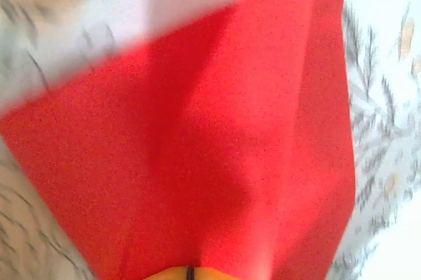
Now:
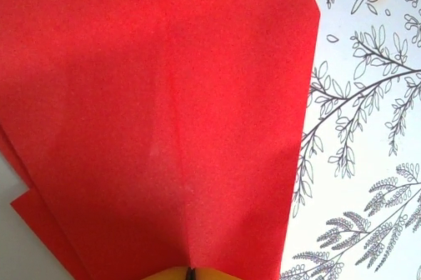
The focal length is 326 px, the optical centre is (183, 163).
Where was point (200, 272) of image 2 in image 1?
on the gripper
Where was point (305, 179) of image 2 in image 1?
out of view
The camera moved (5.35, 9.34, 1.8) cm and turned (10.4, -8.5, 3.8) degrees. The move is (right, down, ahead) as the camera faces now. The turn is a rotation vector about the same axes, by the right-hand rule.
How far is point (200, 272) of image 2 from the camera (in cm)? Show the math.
Match in image 1: it moves with the camera, so can't triangulate
Depth: about 8.4 cm
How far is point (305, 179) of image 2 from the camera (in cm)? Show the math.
Match in image 1: out of view, so can't triangulate
Depth: about 11.2 cm
